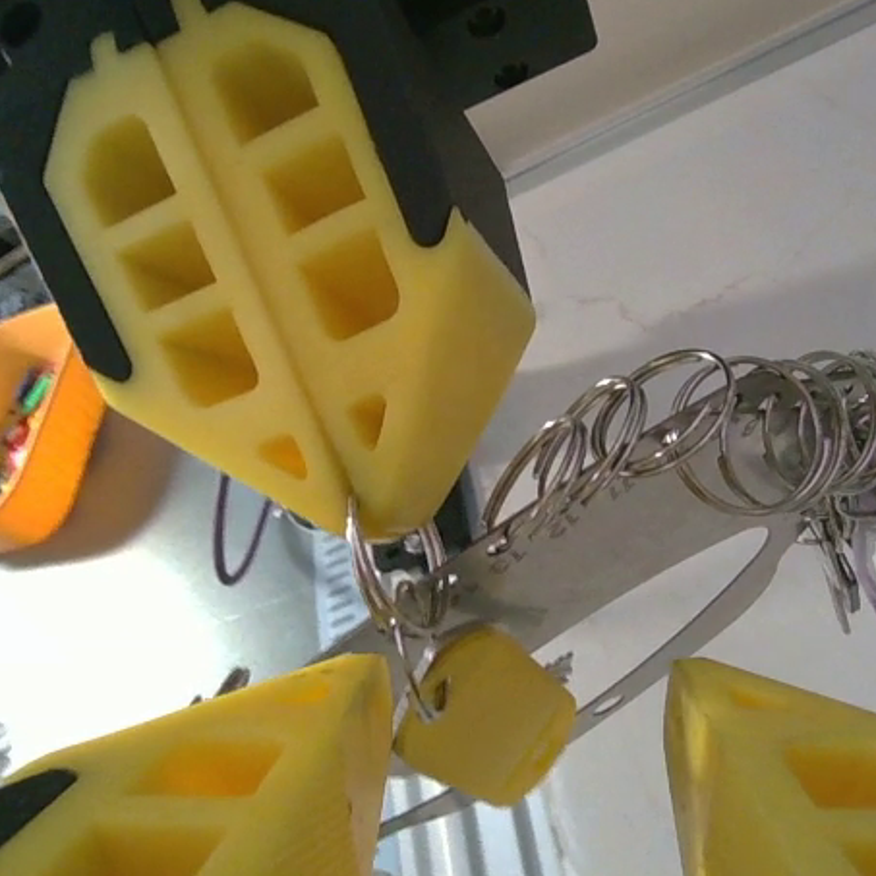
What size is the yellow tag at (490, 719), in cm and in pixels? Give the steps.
Actual size ≈ 2.1 cm
Endpoints: (455, 787), (526, 652)
Size in pixels = sqrt((526 - 455)^2 + (787 - 652)^2) = 153 px
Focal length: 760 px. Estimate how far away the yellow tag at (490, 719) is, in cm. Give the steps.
Distance from the camera = focal length * actual size / size in pixels = 760 * 2.1 / 153 = 10.4 cm
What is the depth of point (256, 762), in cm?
7.2
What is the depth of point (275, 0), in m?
0.08
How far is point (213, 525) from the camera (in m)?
0.60
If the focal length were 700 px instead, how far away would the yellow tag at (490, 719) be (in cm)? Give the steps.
Distance from the camera = focal length * actual size / size in pixels = 700 * 2.1 / 153 = 9.6 cm
